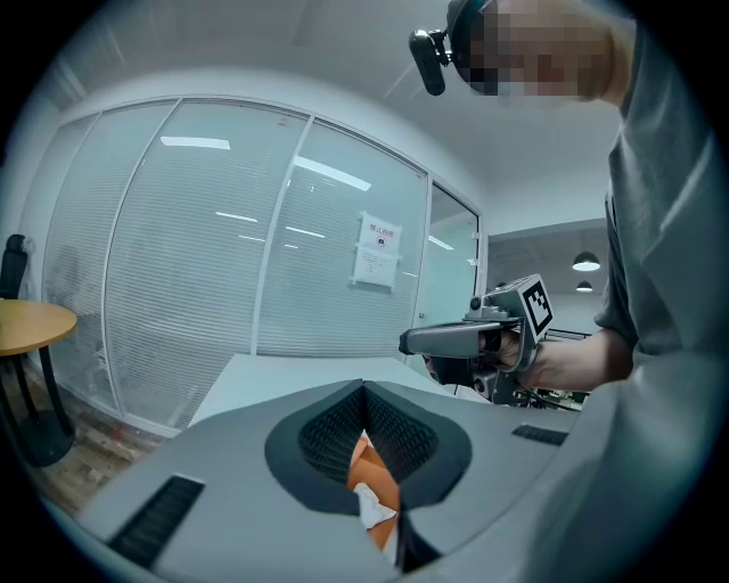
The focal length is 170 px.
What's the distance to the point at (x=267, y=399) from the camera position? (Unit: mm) 497 millimetres.
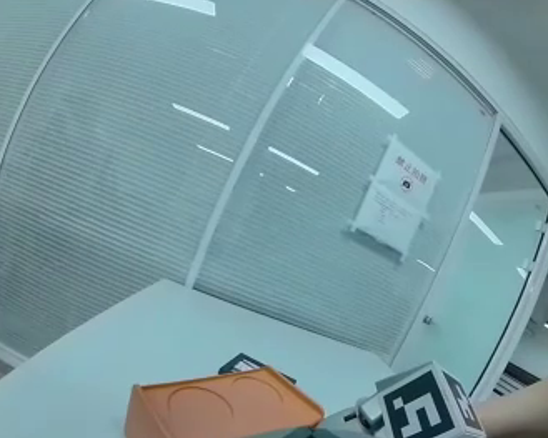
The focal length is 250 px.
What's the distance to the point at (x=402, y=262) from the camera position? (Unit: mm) 1102 millimetres.
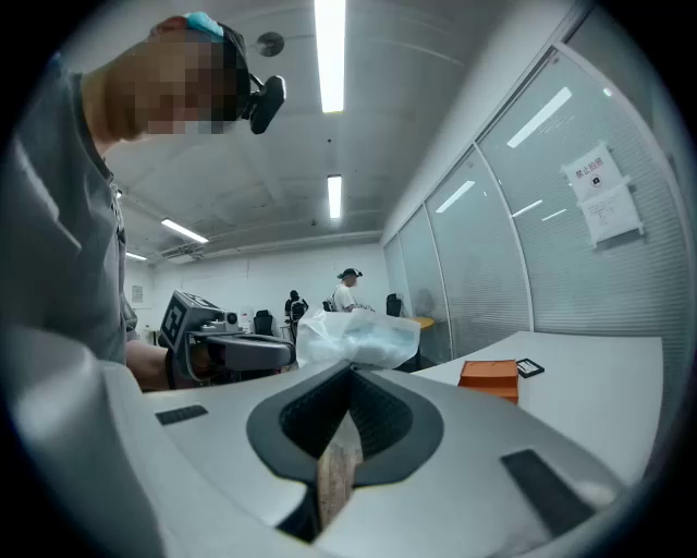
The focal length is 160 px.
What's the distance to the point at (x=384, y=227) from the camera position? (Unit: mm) 3790 millimetres.
